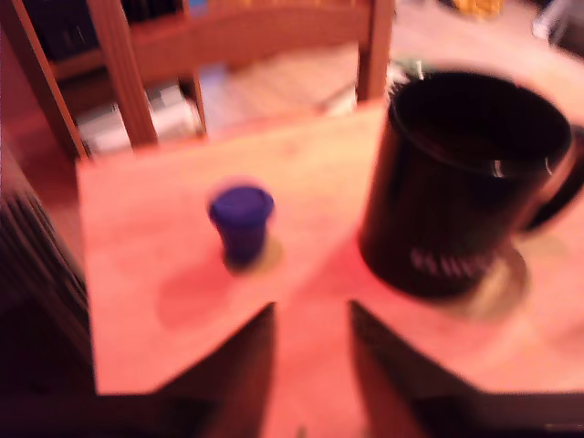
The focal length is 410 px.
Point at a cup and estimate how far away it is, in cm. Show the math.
Location: (473, 146)
Edge pixels: (448, 295), (502, 79)
Size in the image = √((502 − 448)² + (295 − 79)²) = 223 px
True size ≈ 11.6 cm
Depth = focal length × true size / size in the image = 410 × 11.6 / 223 = 21.3 cm
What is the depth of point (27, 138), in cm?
139.3
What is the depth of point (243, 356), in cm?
9.2
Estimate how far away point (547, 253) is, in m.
0.262
